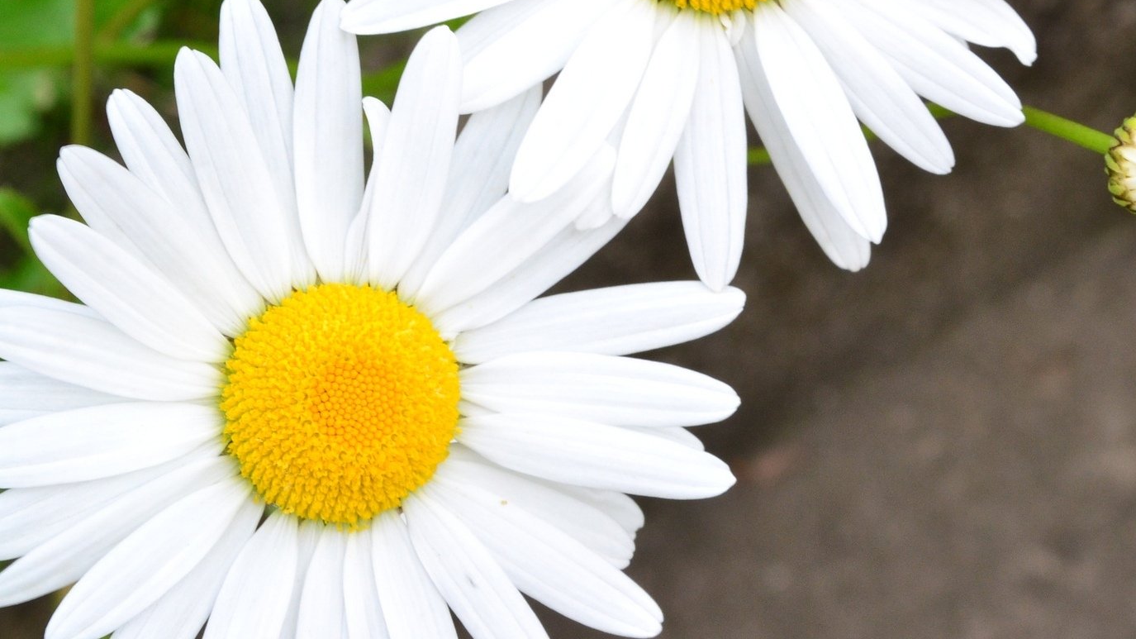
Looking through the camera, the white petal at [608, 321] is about 174 millimeters away.
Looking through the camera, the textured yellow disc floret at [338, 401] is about 170 millimeters away.
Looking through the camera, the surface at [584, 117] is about 171 millimeters away.
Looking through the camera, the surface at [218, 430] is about 174 millimeters away.
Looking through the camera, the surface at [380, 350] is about 173 millimeters away.
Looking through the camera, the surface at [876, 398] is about 318 millimeters away.
